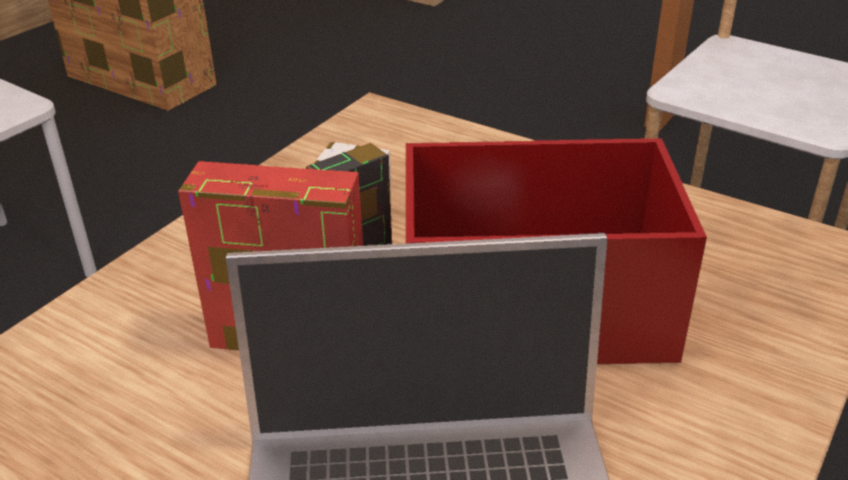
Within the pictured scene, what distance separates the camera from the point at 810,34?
132.77 inches

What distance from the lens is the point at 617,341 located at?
983 millimetres

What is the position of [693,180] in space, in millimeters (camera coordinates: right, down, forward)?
(729, -161, 2462)

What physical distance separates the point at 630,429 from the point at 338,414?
0.297m

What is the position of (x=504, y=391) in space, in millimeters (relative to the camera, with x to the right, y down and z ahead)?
(79, 149, 897)

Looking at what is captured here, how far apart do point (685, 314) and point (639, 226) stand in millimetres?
193

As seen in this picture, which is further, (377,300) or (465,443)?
(465,443)

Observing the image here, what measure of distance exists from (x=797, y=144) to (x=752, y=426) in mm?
1062

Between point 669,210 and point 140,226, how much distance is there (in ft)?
5.681

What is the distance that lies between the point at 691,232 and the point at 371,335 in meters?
0.336

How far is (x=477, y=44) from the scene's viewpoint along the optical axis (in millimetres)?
3337

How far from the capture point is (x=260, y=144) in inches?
108.44

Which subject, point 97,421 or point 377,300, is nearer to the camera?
point 377,300

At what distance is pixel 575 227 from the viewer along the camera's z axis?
1129mm

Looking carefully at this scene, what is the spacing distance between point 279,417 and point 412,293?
0.622 feet

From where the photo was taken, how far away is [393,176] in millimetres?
1331

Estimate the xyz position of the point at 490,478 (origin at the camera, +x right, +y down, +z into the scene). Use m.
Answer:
(0.063, 0.226, 0.861)

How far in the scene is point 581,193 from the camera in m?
1.100

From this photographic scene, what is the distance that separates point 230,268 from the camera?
81.2cm

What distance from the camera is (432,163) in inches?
42.22
